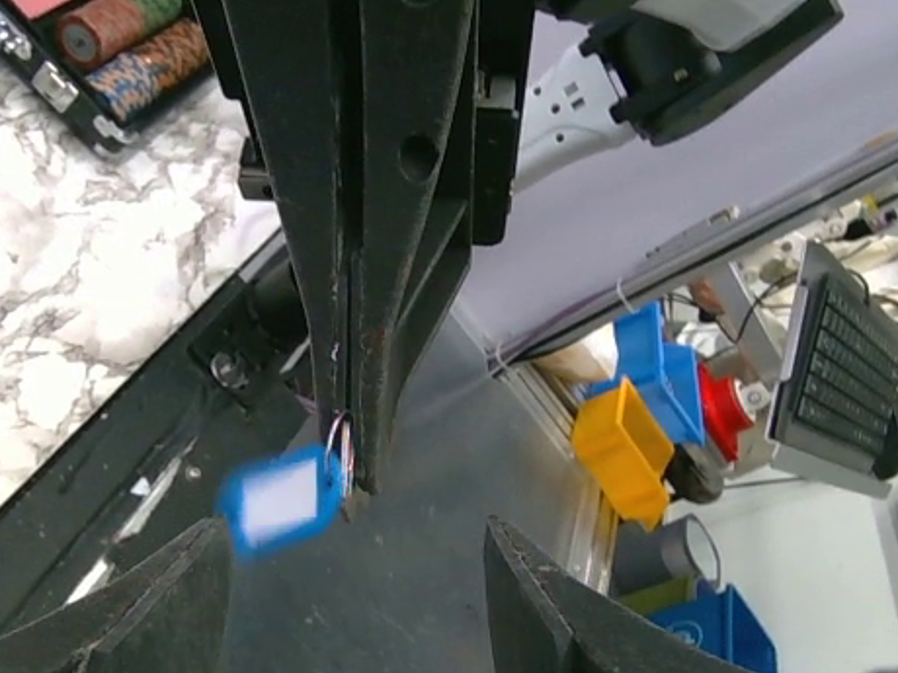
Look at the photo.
Prompt: the blue tag at (x=282, y=500) less than 0.06 meters from the end effector fingertips
(yes/no)
Response: Yes.

